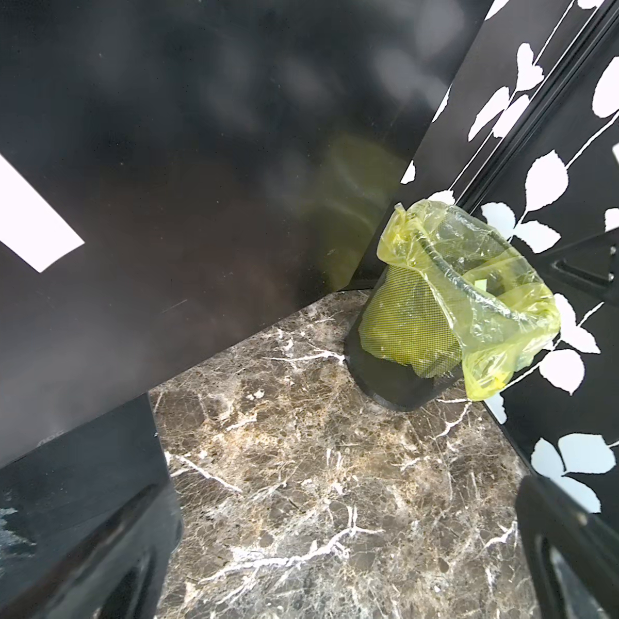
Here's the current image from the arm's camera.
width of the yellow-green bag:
23.7 centimetres
